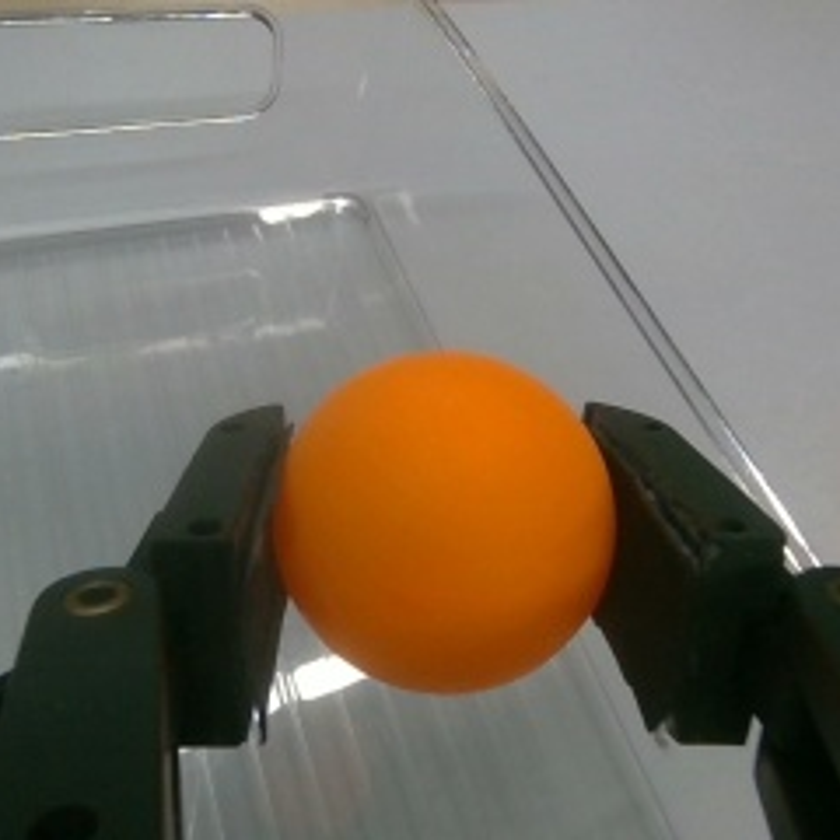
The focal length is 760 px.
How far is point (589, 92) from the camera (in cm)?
32.0
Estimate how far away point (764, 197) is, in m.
0.300
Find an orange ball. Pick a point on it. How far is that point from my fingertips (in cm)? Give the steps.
Where the fingertips would meet: pixel (425, 470), depth ≈ 11.4 cm
Orange ball: pixel (446, 498), depth ≈ 6.9 cm
Ahead = object depth - fingertip depth = 6.9 - 11.4 = -4.5 cm
Right of the fingertips ≈ -0.2 cm
Down from the fingertips ≈ 0.0 cm
Total distance = √(ahead² + right² + down²) = √((-4.5)² + (-0.2)² + 0.0²) = 4.5 cm
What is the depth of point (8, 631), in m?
0.171
